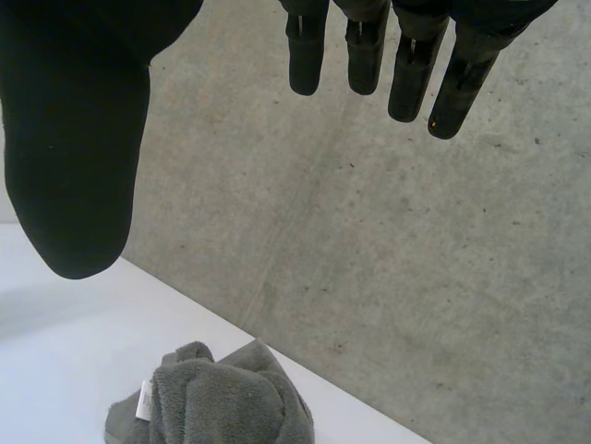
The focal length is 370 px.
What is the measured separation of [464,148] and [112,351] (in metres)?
0.717

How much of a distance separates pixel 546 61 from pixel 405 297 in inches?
19.73

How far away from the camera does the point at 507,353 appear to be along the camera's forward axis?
26.04 inches

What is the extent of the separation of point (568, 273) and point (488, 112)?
0.322m

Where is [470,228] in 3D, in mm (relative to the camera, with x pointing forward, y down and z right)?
(682, 17, 336)

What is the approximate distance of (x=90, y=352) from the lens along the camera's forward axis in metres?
0.565

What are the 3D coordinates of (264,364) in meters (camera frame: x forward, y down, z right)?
(0.585, 0.235, -0.045)

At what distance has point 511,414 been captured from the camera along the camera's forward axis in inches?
25.92

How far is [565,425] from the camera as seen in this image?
0.635 meters

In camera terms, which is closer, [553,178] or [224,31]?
[553,178]

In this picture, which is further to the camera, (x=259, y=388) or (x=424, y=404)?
(x=424, y=404)

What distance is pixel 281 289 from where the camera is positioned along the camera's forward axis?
0.788 meters

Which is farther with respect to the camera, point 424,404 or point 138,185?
point 138,185

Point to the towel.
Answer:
(217, 402)

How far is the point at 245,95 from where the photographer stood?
2.683 feet

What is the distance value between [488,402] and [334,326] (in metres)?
0.312

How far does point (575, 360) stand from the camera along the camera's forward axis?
0.631m

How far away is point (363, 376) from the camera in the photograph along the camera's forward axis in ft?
2.411
